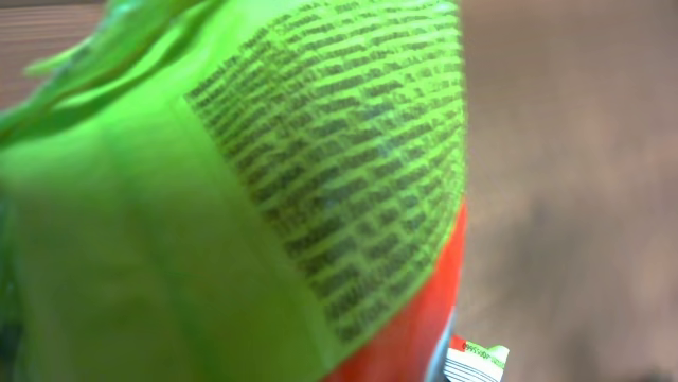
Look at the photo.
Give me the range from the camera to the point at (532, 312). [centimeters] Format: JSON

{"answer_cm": 53.4}

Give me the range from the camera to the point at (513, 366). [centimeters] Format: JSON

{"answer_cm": 51.1}

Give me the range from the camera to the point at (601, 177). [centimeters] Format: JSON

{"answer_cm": 61.2}

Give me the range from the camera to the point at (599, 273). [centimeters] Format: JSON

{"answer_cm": 57.5}

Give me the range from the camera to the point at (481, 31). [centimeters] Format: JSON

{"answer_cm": 60.7}

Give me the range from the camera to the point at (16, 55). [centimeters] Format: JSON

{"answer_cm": 43.0}

